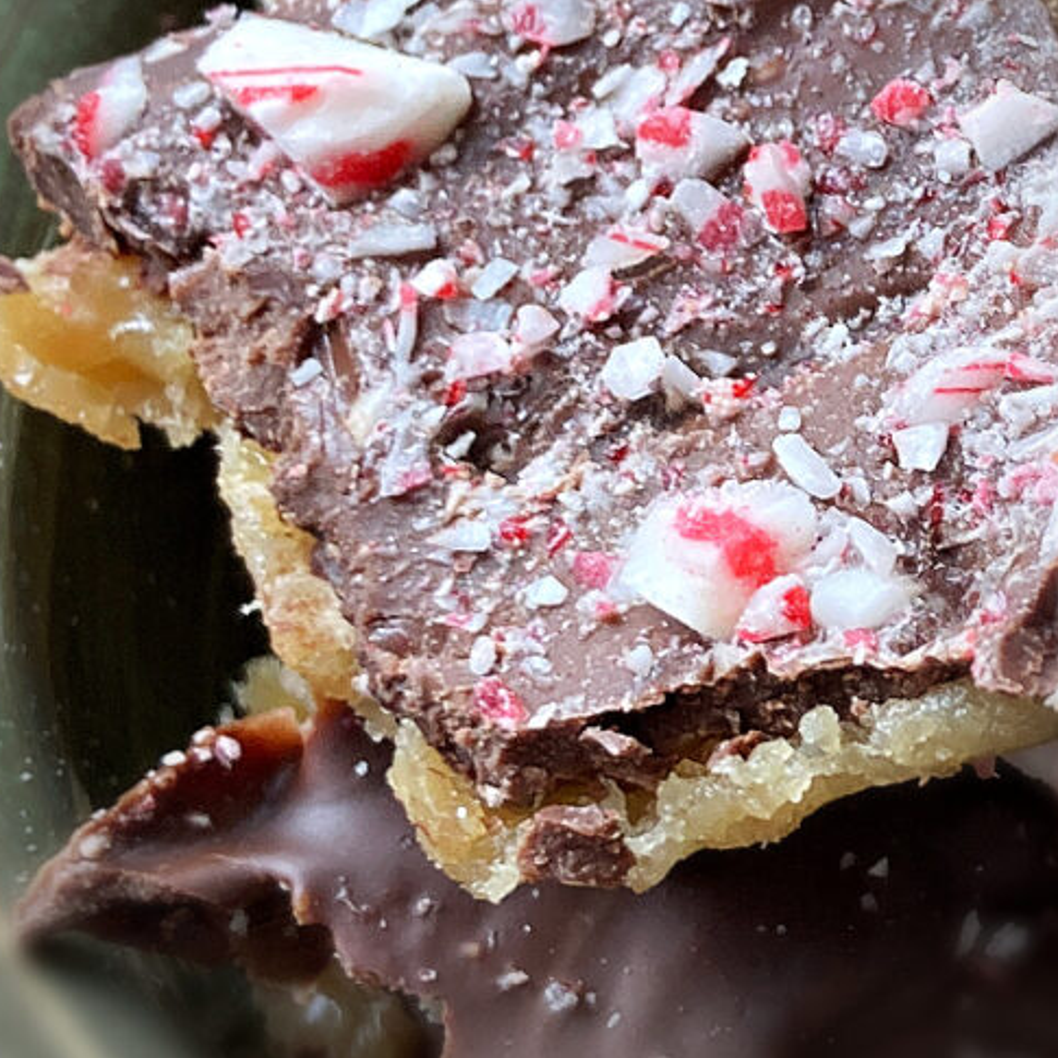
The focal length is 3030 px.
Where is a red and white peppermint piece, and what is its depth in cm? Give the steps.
Pixel: (334, 101)
Endpoints: (201, 57), (448, 138)
Apparent size = √((448 − 201)² + (138 − 57)²) = 260 px
True size ≈ 1.3 cm
Depth = focal length × true size ÷ apparent size = 3030 × 1.3 ÷ 260 = 15.2 cm
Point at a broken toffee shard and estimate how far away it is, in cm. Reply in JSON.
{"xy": [701, 328], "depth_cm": 15.5}
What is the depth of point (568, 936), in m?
0.156
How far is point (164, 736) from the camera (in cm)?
16.2
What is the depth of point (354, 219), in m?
0.158
